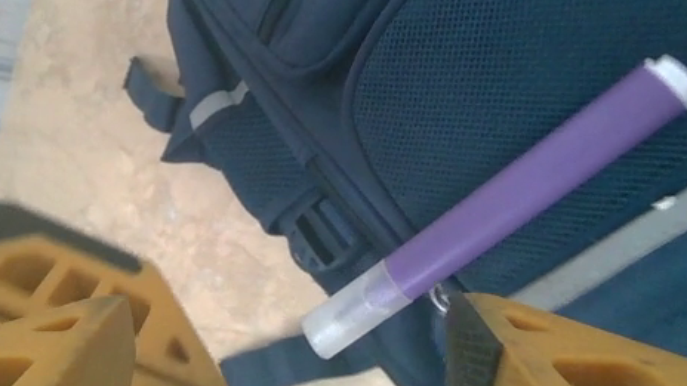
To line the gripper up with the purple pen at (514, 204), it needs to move 6 centimeters right.
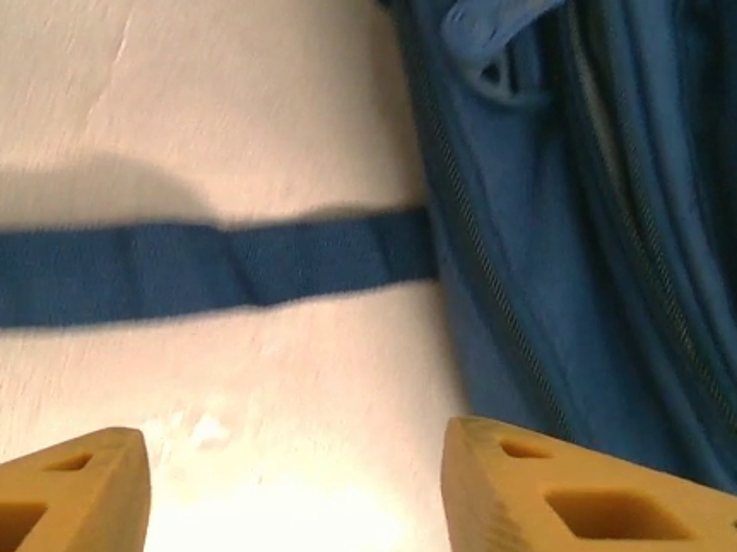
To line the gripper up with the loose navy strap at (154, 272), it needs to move 3 centimeters left.
